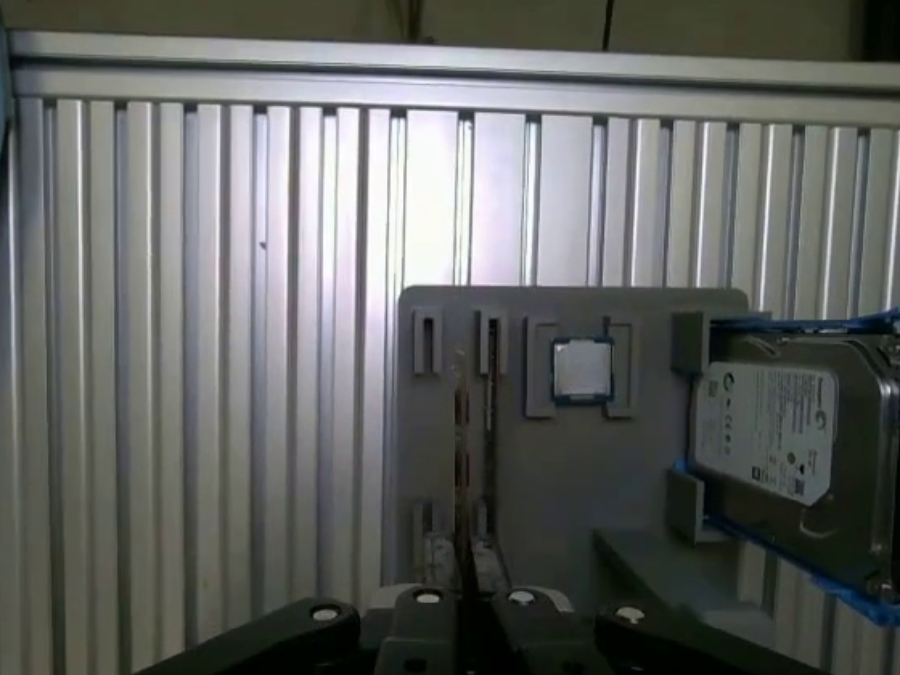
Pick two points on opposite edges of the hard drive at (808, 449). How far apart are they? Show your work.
Actual size ≈ 10.4 cm
Edge pixels: (808, 323), (808, 568)
Size in pixels = 568 − 323 = 245 px
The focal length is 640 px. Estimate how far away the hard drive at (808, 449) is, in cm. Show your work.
Distance from the camera = focal length × actual size / size in pixels = 640 × 10.4 / 245 = 27.2 cm
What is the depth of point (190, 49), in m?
0.351
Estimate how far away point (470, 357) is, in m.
0.362
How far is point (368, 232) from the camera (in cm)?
36.5
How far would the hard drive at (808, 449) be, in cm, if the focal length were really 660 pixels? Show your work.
Distance from the camera = focal length × actual size / size in pixels = 660 × 10.4 / 245 = 28.0 cm
